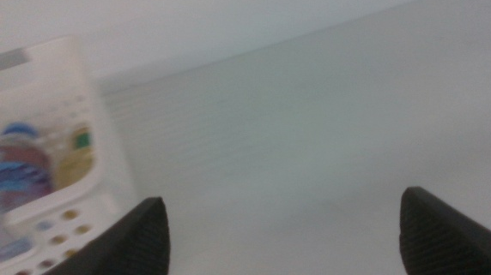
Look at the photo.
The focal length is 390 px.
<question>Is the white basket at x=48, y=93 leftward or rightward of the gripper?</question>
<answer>Hmm, left.</answer>
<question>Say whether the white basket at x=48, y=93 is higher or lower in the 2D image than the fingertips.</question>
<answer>The white basket at x=48, y=93 is higher in the 2D image.</answer>
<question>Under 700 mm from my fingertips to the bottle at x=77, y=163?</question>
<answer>Yes.</answer>
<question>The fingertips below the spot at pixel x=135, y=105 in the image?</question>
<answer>Yes.</answer>
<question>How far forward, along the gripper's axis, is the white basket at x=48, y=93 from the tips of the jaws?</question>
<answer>30.3 cm in the pointing direction.</answer>
